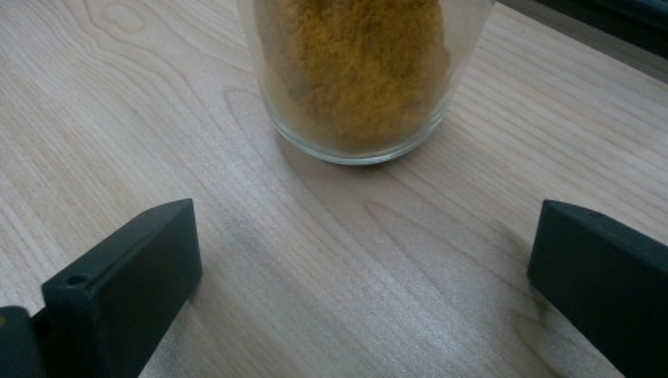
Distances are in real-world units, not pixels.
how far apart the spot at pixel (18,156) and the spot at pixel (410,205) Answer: 10.3 centimetres
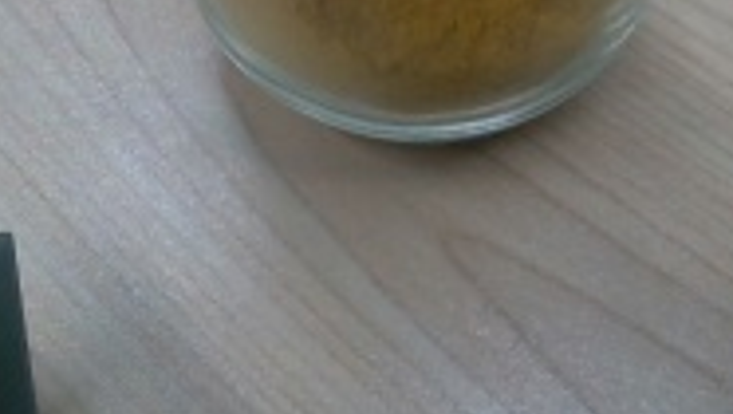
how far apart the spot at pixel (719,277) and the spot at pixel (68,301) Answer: 6.1 centimetres
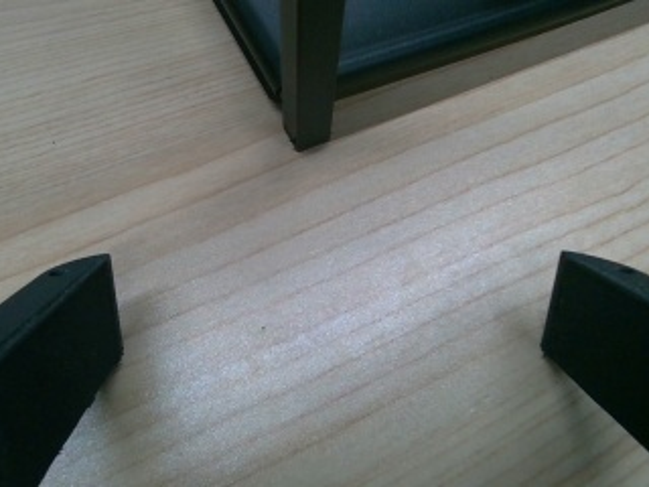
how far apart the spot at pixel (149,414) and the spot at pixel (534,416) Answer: 6.7 centimetres
